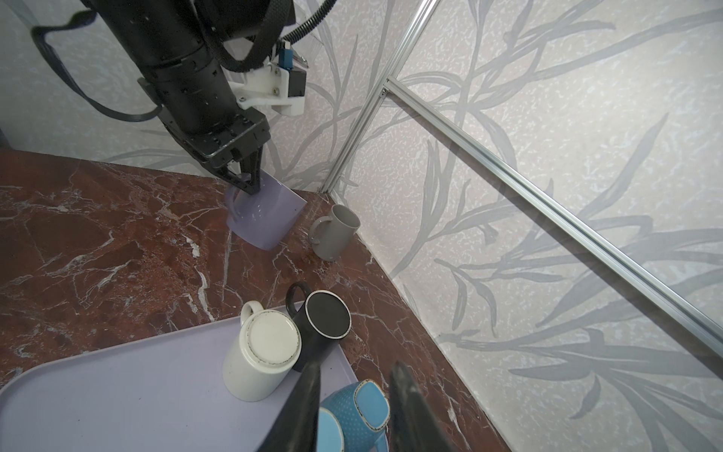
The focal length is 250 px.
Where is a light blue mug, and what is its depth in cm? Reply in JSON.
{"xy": [357, 403], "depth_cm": 30.4}
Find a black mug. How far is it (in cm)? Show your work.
Location: (322, 319)
Opposite edges: (297, 326), (350, 320)
Size in the image = √((350 − 297)² + (326 − 320)²) = 53 px
True size ≈ 8.2 cm
Distance from the camera = focal length × true size / size in the image = 250 × 8.2 / 53 = 38.7 cm
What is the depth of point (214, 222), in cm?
52.9
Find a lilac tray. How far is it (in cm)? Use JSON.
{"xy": [141, 394], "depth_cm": 28.7}
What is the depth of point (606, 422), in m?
0.468
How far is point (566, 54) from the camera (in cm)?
50.9
